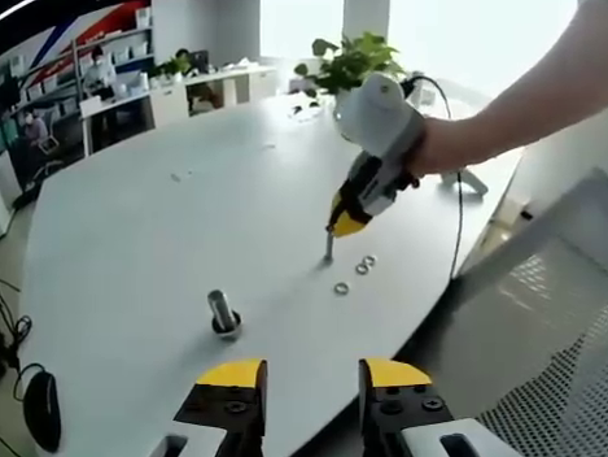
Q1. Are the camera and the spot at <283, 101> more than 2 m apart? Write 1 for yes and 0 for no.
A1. 0

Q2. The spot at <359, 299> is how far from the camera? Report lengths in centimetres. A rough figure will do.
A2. 33 cm.

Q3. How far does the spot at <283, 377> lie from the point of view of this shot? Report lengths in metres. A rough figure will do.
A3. 0.25 m.

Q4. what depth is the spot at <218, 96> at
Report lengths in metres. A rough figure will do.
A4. 3.58 m.

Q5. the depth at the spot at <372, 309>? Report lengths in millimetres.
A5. 322 mm.

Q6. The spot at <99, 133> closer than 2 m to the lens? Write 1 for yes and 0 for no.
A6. 0

